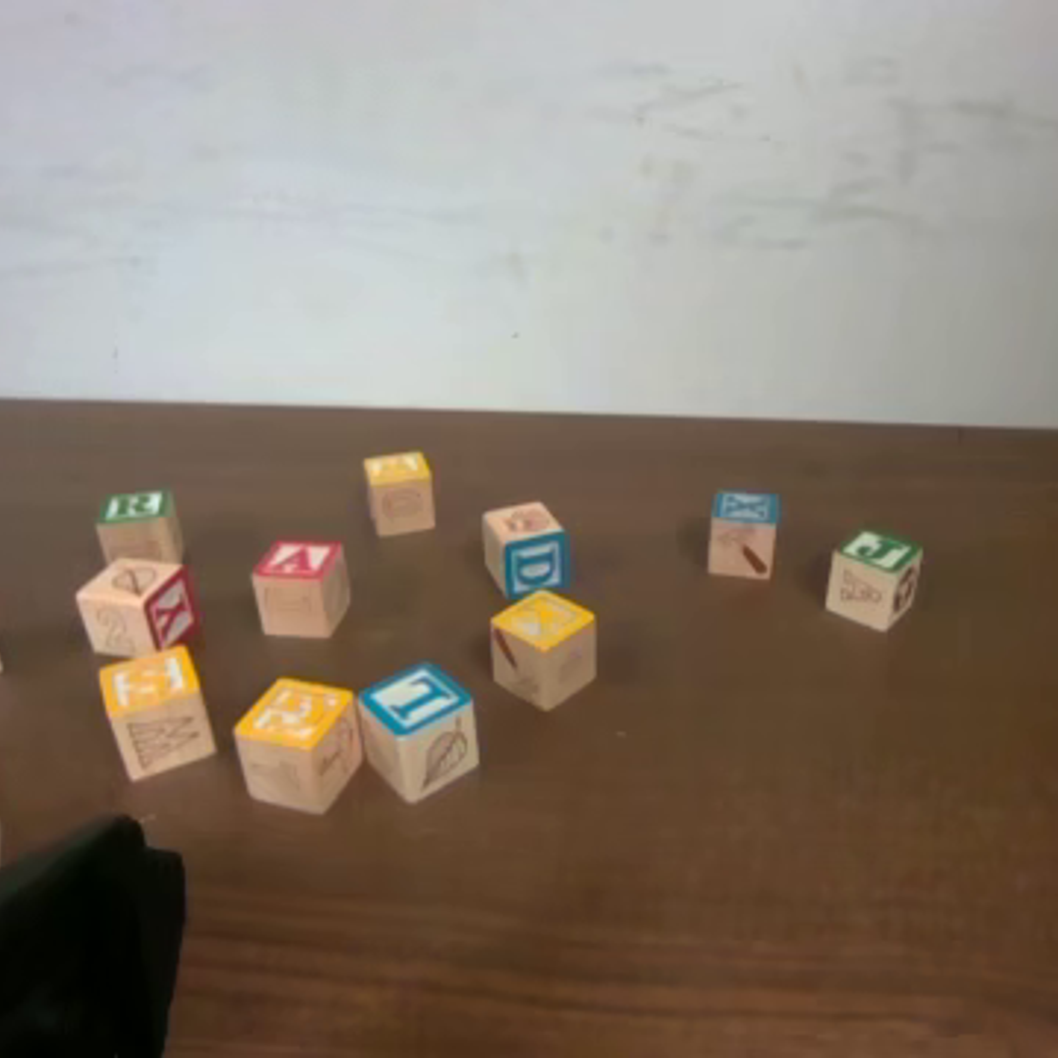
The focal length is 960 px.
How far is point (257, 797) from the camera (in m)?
0.334
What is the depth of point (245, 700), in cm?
38.0
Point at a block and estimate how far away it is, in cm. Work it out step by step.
Location: (415, 706)
Endpoints: (393, 676), (447, 784)
Size in the image = √((447 − 393)² + (784 − 676)²) = 121 px
True size ≈ 4.3 cm
Distance = focal length × true size / size in the image = 960 × 4.3 / 121 = 34.1 cm
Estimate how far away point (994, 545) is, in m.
0.501
